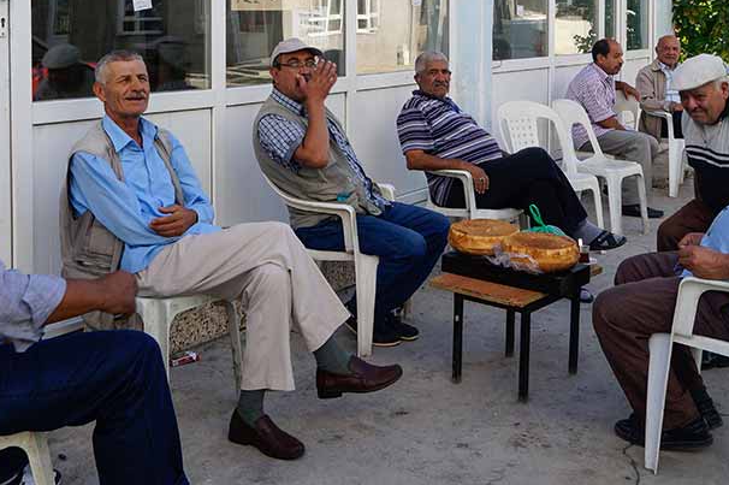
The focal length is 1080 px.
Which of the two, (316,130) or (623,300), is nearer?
(623,300)

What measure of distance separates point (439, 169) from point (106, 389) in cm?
333

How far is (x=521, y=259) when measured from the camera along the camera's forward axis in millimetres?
4058

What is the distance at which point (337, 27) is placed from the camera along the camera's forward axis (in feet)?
19.1

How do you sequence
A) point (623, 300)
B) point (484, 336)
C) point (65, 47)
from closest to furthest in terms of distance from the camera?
1. point (623, 300)
2. point (65, 47)
3. point (484, 336)

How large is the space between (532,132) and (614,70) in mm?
1096

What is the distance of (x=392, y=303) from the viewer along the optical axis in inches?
189

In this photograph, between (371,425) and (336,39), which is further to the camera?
(336,39)

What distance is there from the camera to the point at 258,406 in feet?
11.8

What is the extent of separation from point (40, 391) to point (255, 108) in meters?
2.83

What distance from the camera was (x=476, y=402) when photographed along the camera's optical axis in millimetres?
4146

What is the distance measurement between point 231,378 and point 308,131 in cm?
107

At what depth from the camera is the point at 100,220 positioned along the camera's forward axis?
3708 mm

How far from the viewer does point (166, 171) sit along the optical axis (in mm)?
3944

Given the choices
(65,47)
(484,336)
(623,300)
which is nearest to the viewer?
(623,300)

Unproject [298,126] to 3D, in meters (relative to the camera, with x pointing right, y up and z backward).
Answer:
(-0.28, 0.50, -4.62)

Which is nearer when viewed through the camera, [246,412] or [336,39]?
[246,412]

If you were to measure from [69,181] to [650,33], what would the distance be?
26.0 feet

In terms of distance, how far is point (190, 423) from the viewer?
387cm

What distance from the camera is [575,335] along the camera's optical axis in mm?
4423

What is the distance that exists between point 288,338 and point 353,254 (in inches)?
44.1

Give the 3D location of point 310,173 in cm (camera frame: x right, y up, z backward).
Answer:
(-23, 30, -462)

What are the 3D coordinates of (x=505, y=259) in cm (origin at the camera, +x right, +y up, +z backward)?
(54, -6, -411)
